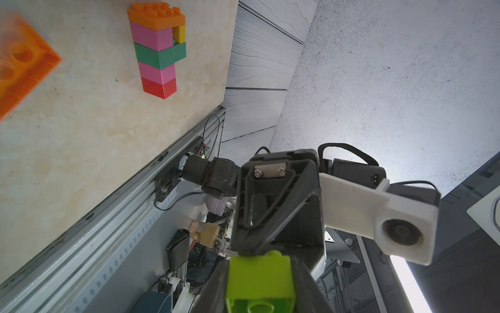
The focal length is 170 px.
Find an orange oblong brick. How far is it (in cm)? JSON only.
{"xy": [157, 16], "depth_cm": 19.7}
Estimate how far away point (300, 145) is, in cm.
75.3
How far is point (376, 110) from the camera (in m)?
0.62
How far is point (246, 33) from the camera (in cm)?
53.2
